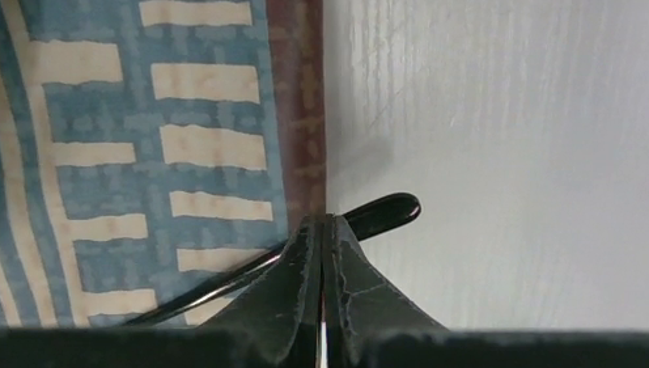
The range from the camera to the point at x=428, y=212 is 19.3 cm.
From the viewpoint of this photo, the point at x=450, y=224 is 19.6 cm away.
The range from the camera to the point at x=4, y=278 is 17.7 cm.
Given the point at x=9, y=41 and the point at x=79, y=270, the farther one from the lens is the point at x=79, y=270.
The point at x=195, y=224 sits 17.5 cm from the camera.
